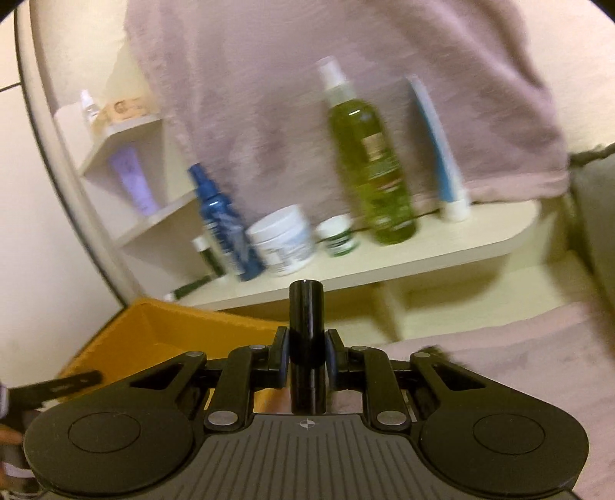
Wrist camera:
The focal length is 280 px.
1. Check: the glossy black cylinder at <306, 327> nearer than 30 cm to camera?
yep
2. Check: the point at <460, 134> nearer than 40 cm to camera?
yep
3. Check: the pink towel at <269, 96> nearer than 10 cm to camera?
nope
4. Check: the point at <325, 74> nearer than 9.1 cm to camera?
nope
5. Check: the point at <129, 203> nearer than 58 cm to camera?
yep
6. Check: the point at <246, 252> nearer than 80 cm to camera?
yep
